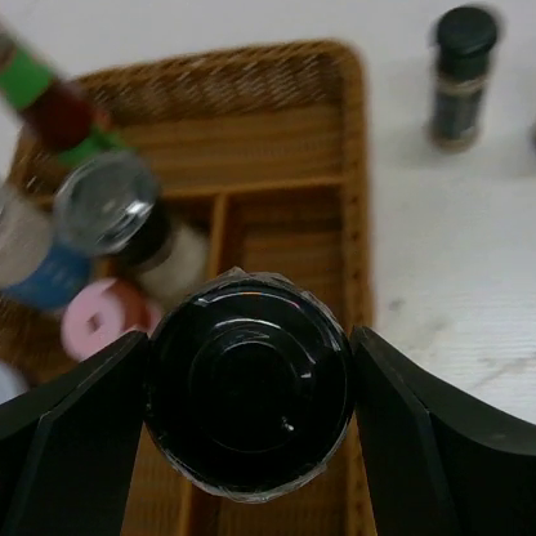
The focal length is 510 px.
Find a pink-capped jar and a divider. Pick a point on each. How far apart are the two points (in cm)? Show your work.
Pink-capped jar: pixel (103, 320), depth ≈ 27.8 cm
Divider: pixel (217, 219), depth ≈ 35.1 cm
Gap across the image ≈ 8.4 cm
Depth gap = 35.1 − 27.8 = 7.3 cm
Straight-line distance = √(gap across the image² + depth gap²) = √(8.4² + 7.3²) = 11.1 cm
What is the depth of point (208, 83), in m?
0.422
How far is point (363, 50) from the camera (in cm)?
45.0
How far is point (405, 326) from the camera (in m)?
0.352
